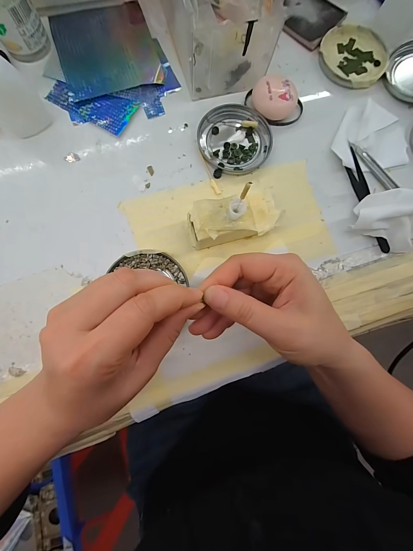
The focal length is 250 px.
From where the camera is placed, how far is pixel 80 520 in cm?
46.6

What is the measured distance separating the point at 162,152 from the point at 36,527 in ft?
2.089

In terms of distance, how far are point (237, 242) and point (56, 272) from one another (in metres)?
0.180

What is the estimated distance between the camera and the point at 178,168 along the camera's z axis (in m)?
0.270

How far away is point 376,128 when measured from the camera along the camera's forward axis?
0.926 ft

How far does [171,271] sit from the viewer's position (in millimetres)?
248

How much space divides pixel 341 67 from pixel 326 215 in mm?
191

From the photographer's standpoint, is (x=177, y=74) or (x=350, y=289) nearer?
(x=350, y=289)

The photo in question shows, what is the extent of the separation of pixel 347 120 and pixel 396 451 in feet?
1.124

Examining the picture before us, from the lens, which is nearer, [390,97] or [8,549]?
[390,97]

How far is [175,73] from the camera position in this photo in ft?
0.949

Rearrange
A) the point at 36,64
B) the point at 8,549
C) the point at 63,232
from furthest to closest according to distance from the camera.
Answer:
the point at 8,549 > the point at 36,64 > the point at 63,232

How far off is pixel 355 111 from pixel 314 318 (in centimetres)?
26.4

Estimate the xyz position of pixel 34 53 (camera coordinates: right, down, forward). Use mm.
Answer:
(-190, -246, 279)

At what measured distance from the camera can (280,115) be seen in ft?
0.903

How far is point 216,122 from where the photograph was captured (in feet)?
0.928

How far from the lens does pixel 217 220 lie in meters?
0.229

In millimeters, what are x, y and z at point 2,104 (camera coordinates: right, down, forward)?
(-188, -157, 232)

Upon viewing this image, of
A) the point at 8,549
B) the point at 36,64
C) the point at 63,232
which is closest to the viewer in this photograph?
the point at 63,232

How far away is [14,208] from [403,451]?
44.2 cm

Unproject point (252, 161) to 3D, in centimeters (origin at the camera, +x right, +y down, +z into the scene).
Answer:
(5.0, -12.4, 27.4)

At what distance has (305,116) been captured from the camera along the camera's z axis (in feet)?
0.940
